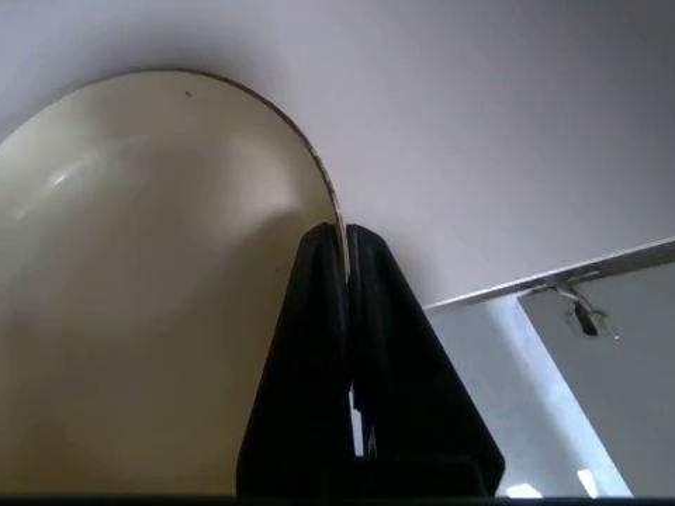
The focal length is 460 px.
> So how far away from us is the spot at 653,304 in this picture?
256 mm
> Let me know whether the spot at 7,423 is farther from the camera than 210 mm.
No
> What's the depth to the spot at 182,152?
165 mm
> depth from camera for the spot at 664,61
164 mm
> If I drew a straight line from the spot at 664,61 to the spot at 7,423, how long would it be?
257 mm
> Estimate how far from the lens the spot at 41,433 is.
150 mm
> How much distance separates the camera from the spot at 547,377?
528 mm
